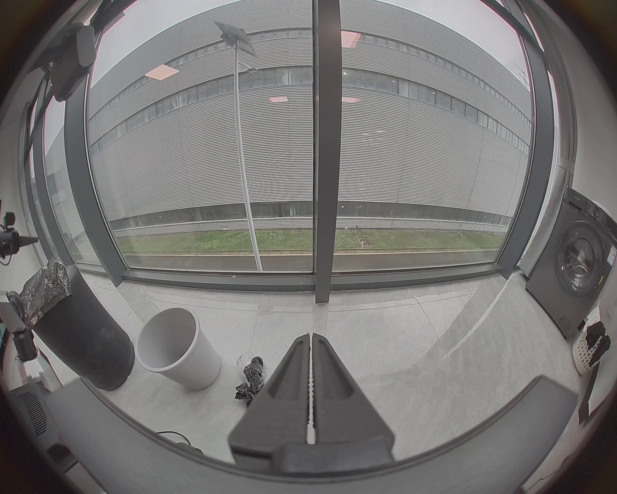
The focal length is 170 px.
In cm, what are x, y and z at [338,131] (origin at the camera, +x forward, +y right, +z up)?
(41.0, 8.8, 32.7)

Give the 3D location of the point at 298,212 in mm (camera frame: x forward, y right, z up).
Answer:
(715, -39, 151)

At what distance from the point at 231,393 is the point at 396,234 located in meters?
0.957

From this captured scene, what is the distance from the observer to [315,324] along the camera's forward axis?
67.3 cm

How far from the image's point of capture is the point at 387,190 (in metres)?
0.664

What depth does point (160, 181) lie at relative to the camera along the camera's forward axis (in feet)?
1.996

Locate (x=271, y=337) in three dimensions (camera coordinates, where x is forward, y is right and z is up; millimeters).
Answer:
(619, -148, -365)

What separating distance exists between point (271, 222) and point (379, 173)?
1.679 ft

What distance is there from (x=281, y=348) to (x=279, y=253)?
1.431 feet

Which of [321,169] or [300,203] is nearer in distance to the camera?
[321,169]

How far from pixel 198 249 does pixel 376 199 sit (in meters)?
0.926

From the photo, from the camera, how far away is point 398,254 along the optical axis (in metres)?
0.831

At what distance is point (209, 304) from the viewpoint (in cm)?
74.7

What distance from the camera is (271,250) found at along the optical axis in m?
0.813

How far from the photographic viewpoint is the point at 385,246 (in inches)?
31.68

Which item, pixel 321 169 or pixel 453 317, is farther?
pixel 453 317

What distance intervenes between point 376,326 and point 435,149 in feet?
2.679

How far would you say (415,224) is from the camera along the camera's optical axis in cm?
74.1

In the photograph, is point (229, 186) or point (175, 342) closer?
point (175, 342)

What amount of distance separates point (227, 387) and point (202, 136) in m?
0.947

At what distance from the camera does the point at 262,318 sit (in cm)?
69.8
